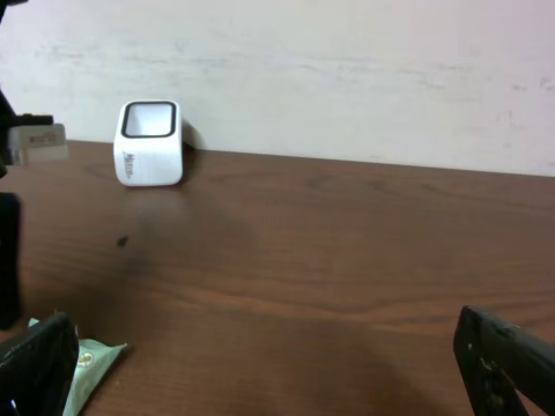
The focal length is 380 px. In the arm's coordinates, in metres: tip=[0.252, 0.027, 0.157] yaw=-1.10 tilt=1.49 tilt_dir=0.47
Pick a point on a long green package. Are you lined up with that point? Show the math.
Long green package: at (96, 356)
Where the gripper would land if lowered straight down: below the picture
Gap right in the picture ~ -0.112 m
Gap up in the picture ~ 0.110 m
Picture right, in the arm's axes = (cos(yaw), sin(yaw)) = (cos(-1.10), sin(-1.10)) = (0.454, -0.891)
Picture up, in the arm's axes = (-sin(yaw), cos(yaw)) = (0.891, 0.454)
Move = gap right * picture right + gap up * picture up = -0.112 * (0.454, -0.891) + 0.110 * (0.891, 0.454) = (0.047, 0.150) m
New position = tip + move = (0.252, 0.027) + (0.047, 0.150) = (0.299, 0.177) m
Length of the move = sqrt(0.047**2 + 0.150**2) = 0.157 m
Lined up (within 0.02 m)? 0.157 >= 0.02, so no
